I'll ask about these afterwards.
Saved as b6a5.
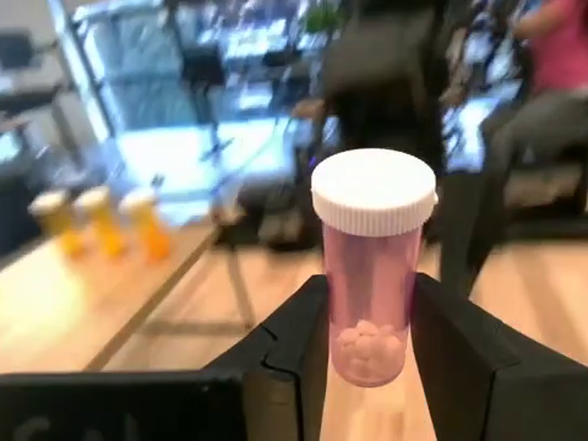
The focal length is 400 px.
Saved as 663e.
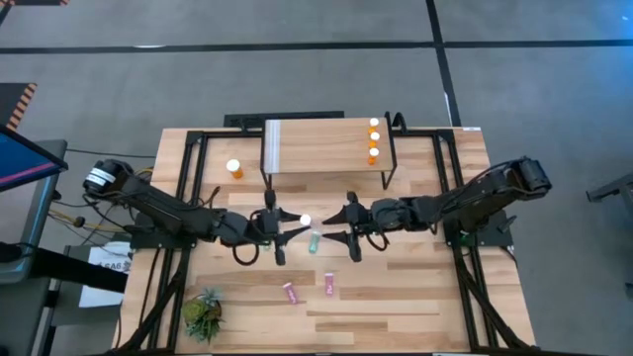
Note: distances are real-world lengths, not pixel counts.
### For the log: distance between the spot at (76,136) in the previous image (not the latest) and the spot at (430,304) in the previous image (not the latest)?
Best guess: 15.8 feet.

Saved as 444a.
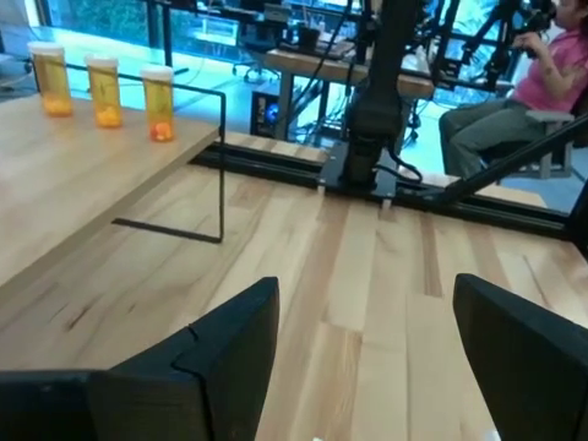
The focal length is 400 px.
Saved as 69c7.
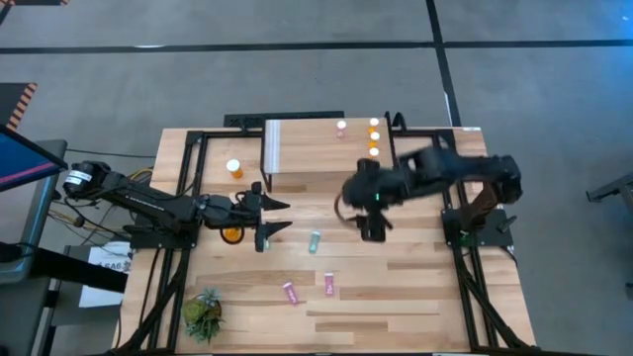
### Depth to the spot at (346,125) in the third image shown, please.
Around 2.0 feet.

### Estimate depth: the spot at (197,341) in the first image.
Around 1.6 feet.

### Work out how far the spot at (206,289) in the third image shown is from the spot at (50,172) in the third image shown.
Looks like 0.6 feet.

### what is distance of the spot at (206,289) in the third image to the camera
Roughly 1.4 feet.

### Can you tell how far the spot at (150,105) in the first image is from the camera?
15.4 feet or so.

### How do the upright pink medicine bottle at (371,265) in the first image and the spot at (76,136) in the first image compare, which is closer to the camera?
The upright pink medicine bottle at (371,265) in the first image.

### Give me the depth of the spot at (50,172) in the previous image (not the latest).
Approximately 1.0 feet.

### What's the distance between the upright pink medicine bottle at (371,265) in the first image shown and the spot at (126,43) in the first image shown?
Somewhere around 16.5 feet.

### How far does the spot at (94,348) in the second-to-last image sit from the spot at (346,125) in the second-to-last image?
Just about 1.4 feet.

